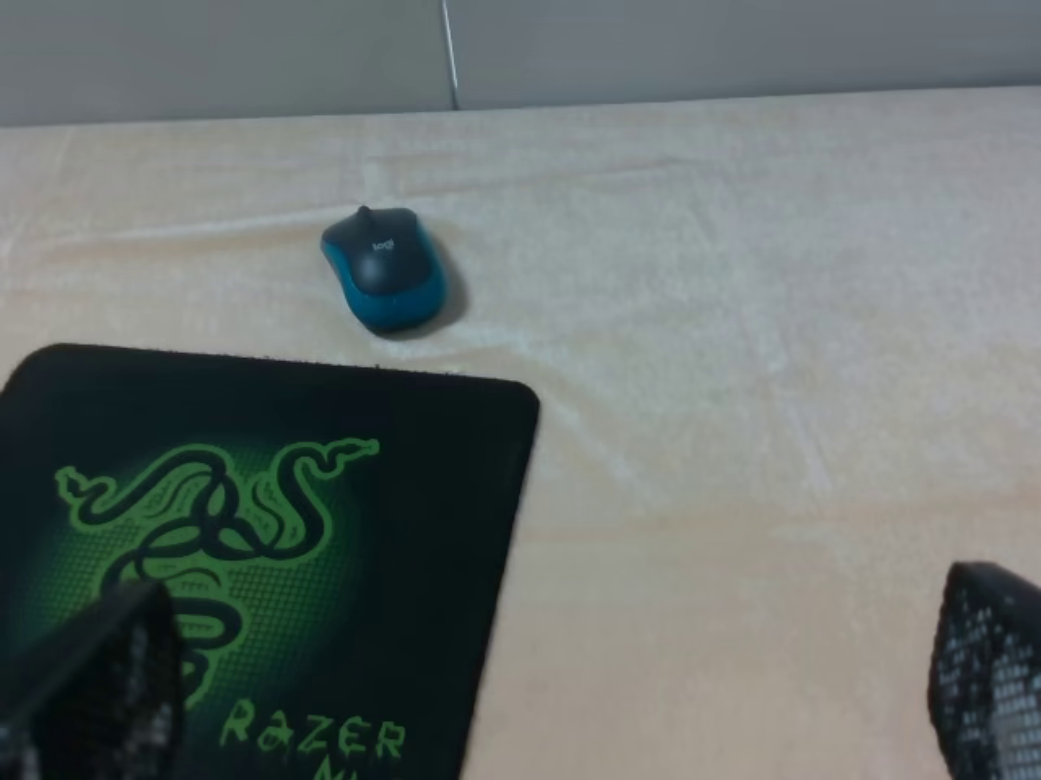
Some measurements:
Ignore everything else; how wide is the mouse? Use a full sentence. Answer: A grasp on the mouse requires a jaw opening of about 55 millimetres.
Tell me how far into the scene the mouse sits, measured from the camera. Use a full sentence. Answer: The distance between the camera and the mouse comes out to 510 millimetres.
